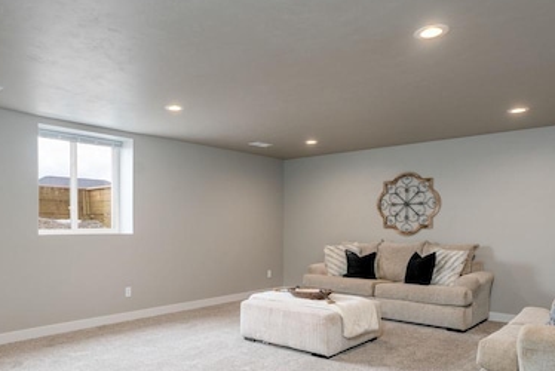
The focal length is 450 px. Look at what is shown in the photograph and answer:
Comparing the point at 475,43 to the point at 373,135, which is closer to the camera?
the point at 475,43

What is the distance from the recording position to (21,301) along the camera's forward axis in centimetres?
424

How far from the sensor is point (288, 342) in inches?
160

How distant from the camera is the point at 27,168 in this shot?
444 centimetres

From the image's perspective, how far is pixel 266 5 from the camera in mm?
2451

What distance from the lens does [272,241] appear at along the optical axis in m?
7.57

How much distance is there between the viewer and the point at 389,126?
5.46 m

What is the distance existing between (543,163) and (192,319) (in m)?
4.50

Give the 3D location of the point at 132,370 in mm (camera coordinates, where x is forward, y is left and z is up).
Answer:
(3371, 1160, -1479)

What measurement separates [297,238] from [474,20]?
529 cm

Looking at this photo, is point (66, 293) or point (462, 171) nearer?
point (66, 293)

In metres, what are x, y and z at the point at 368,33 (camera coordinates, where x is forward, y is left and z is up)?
(2.85, -0.52, 0.87)

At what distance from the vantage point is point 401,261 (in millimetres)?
6019

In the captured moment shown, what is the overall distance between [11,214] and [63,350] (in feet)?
4.85

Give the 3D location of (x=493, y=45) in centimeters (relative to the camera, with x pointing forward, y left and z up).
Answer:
(310, -132, 85)

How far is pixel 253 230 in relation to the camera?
718cm

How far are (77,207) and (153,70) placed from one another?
246cm

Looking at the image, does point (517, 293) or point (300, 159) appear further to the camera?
point (300, 159)

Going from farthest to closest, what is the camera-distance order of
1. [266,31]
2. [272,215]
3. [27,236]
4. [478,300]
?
[272,215], [478,300], [27,236], [266,31]

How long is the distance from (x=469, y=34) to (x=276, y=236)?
5198mm

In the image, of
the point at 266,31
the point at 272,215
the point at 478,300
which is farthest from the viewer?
the point at 272,215

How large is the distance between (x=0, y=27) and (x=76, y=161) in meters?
2.71

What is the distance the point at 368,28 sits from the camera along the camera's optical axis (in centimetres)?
279
